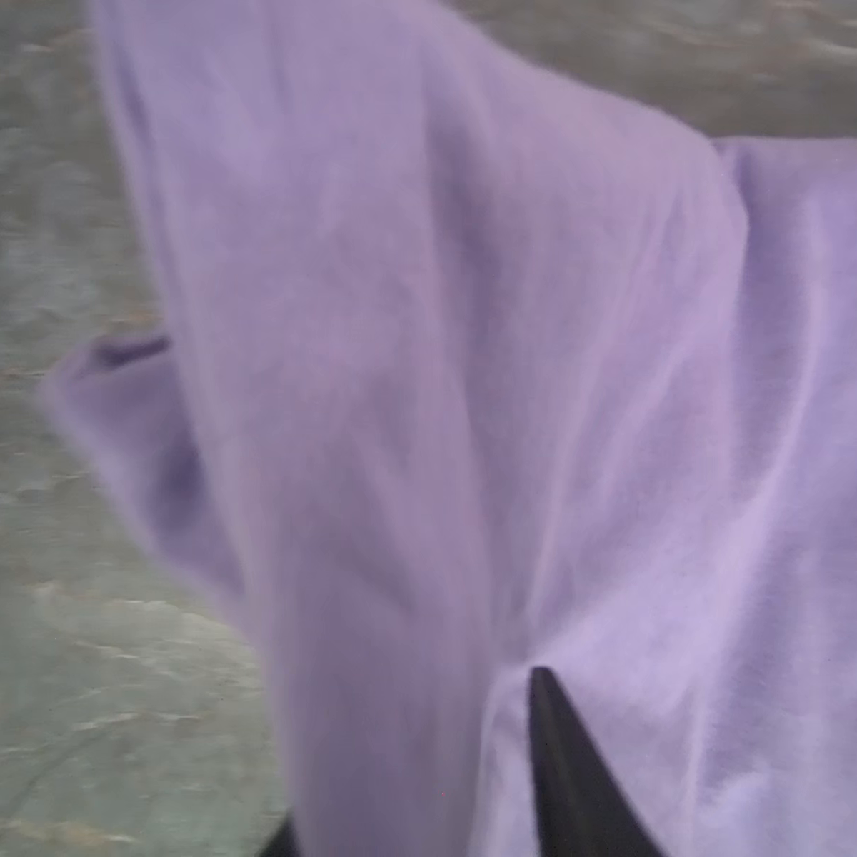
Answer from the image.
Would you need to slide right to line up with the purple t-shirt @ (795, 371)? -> yes
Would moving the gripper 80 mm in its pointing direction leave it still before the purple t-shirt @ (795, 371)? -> no
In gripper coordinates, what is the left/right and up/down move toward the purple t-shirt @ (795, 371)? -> right 82 mm, then up 47 mm
